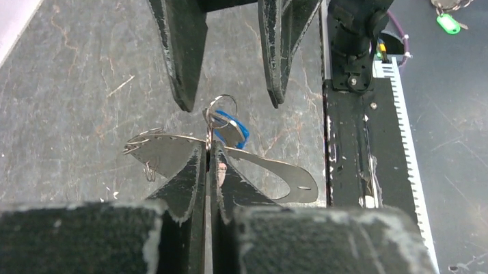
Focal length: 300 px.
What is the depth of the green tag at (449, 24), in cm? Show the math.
True size ≈ 4.6 cm
Edge pixels: (440, 15), (457, 32)
Apparent size = √((457 − 440)² + (32 − 15)²) = 24 px
Distance = focal length × true size / apparent size = 300 × 4.6 / 24 = 57.5 cm
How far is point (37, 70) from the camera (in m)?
0.65
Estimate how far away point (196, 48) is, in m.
0.16
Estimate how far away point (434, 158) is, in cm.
44.3
